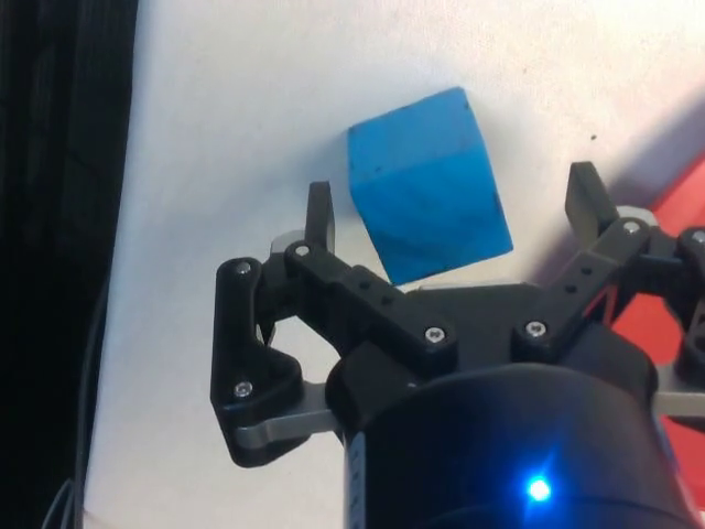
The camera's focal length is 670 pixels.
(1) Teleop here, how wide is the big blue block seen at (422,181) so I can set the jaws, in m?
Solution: The big blue block seen at (422,181): about 0.049 m.
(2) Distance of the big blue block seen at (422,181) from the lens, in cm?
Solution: Looks like 23.5 cm.
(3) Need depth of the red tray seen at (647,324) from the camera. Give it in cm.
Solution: Roughly 34.2 cm.
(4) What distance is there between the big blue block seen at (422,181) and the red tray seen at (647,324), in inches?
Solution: Somewhere around 6.9 in.
